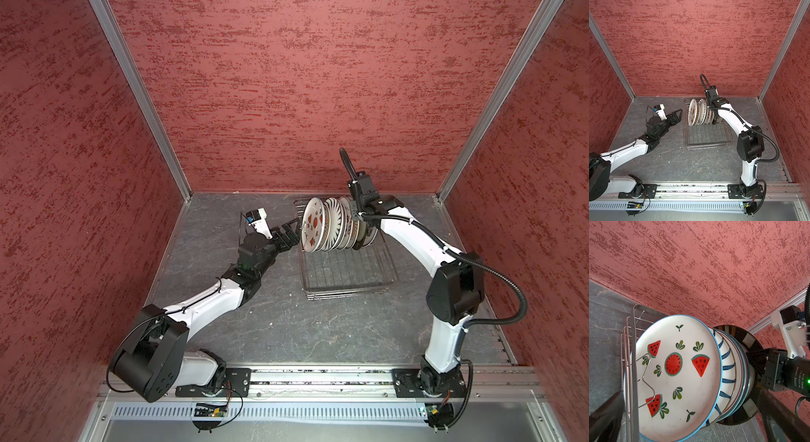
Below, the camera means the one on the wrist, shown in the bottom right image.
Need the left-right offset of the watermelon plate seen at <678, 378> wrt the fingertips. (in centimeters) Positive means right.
-2.2

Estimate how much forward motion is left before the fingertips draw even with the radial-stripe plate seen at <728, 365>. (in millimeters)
136

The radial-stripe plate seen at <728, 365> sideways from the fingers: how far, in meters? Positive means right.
+0.073

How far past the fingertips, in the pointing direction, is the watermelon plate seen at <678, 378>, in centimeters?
11.5

